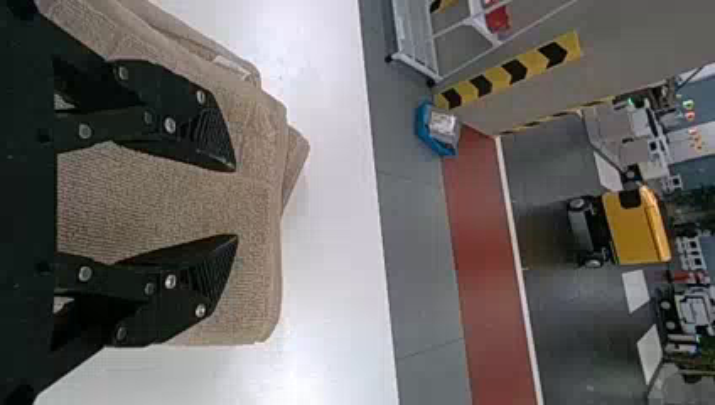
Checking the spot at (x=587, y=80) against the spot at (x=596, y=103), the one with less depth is the spot at (x=587, y=80).
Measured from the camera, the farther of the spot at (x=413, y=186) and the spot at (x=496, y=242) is the spot at (x=496, y=242).
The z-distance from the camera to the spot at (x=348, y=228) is 0.37 meters.
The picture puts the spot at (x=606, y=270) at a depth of 4.57 meters.
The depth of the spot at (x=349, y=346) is 0.34 meters.
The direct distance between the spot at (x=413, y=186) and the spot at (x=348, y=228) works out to 1.55 meters.
